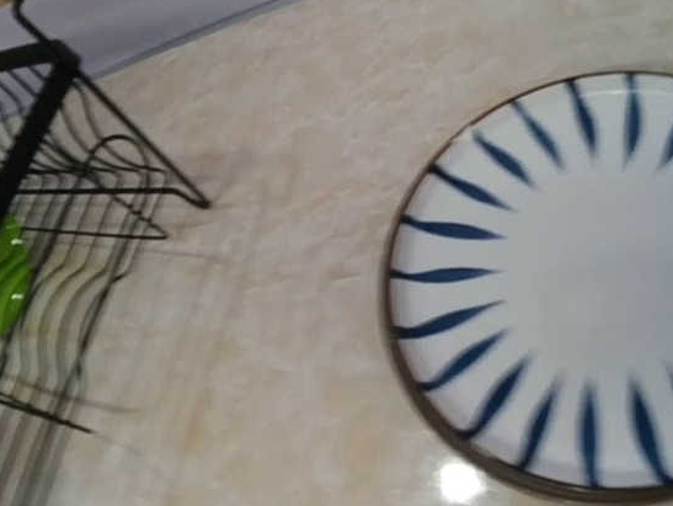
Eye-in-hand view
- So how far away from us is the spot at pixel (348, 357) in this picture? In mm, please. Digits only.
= 328
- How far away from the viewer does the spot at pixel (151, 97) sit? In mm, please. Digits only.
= 535
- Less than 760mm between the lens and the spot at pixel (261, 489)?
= Yes.
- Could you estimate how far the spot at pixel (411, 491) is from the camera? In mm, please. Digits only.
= 280
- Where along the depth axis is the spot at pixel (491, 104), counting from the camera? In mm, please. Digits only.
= 361
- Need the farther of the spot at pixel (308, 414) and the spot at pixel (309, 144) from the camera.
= spot at pixel (309, 144)
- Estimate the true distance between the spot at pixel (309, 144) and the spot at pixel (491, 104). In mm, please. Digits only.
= 123
